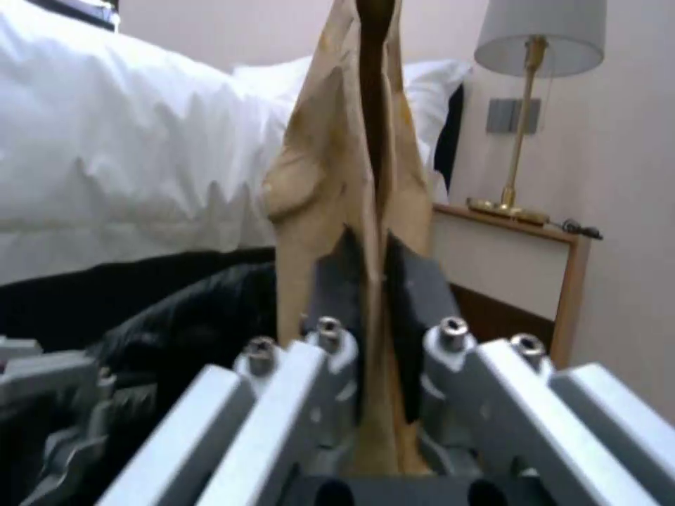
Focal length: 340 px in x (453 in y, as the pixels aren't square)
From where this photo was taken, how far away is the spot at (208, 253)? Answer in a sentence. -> The spot at (208, 253) sits 56.6 cm from the camera.
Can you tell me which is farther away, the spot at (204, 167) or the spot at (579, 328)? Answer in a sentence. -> Depth comparison of the spot at (204, 167) and the spot at (579, 328): the farther is the spot at (579, 328).
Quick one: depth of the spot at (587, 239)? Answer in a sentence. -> The camera sees the spot at (587, 239) at a depth of 94.3 cm.
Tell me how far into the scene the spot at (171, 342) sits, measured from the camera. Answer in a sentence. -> The camera sees the spot at (171, 342) at a depth of 17.5 cm.
